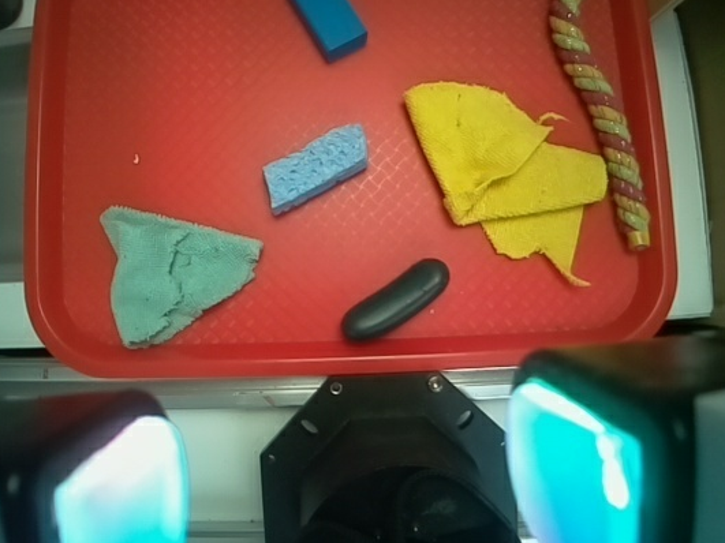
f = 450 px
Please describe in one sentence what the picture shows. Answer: The picture shows an overhead view of a blue sponge, a blue block, a yellow cloth, a blue-green cloth, a dark elongated object and a twisted multicoloured item on a red tray, with parts of a gripper visible at the bottom.
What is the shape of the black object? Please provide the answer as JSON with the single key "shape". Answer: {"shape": "elongated with rounded ends"}
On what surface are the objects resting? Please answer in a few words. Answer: A red textured tray
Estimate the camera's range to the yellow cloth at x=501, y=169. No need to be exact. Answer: about 27 centimetres
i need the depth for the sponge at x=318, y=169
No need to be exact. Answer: about 27 centimetres
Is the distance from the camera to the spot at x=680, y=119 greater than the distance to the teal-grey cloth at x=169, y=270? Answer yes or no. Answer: yes
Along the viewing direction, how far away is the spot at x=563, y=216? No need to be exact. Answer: about 29 centimetres
